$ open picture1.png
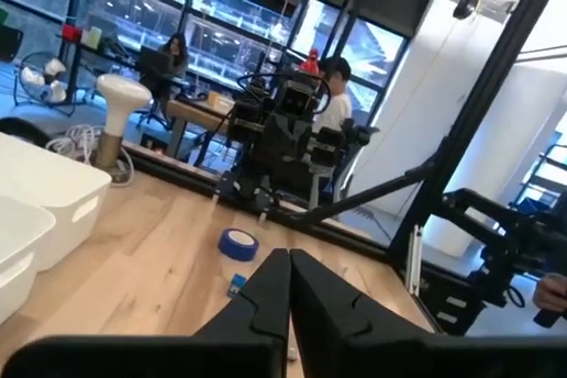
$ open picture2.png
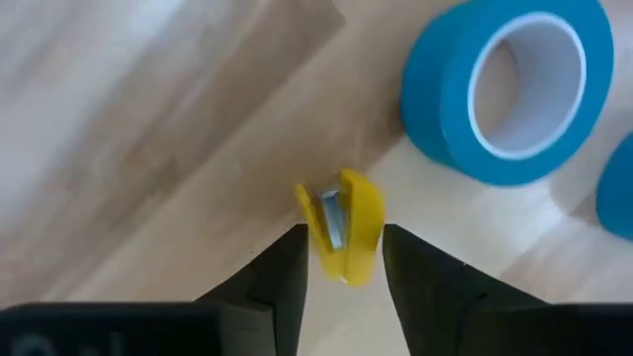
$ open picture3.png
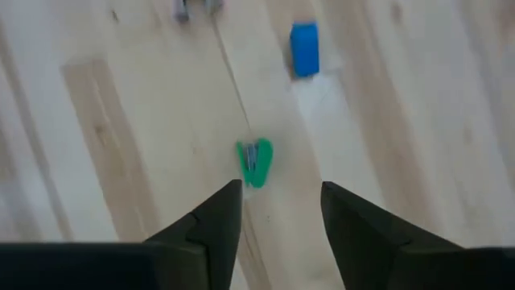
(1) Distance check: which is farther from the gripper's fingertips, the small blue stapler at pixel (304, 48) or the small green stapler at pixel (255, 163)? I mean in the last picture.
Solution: the small blue stapler
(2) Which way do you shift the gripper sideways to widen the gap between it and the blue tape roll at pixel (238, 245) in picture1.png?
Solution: right
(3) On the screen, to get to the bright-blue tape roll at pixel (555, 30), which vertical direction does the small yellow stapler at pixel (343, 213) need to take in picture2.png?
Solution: up
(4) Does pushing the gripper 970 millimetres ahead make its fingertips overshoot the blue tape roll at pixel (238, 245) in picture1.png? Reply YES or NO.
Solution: YES
